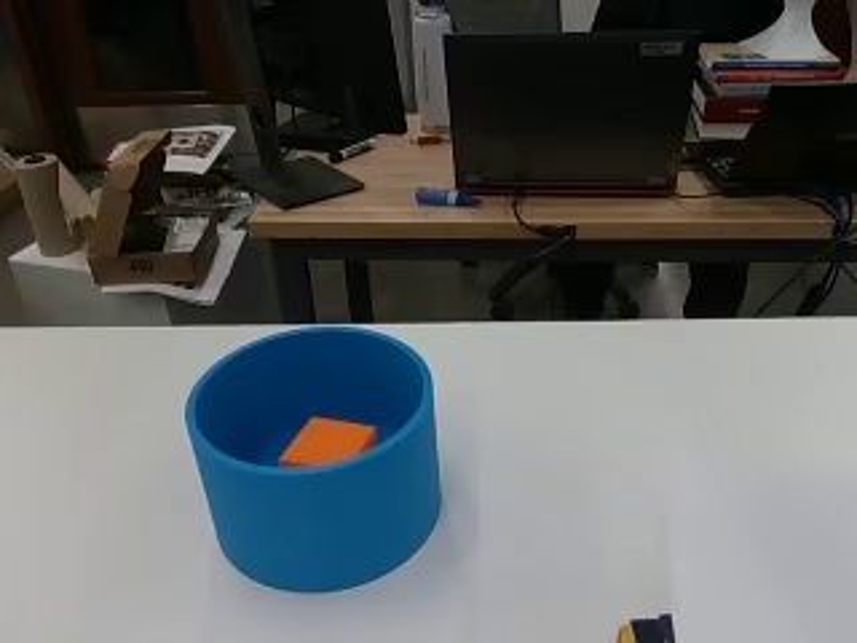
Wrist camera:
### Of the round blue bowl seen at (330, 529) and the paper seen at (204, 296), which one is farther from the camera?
the paper

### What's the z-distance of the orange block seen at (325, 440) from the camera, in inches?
22.3 inches

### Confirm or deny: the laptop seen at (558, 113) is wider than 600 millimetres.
no

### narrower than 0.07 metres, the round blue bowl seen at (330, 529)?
no

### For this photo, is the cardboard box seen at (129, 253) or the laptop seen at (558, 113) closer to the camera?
the laptop

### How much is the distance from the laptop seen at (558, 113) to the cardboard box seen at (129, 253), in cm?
86.9 centimetres

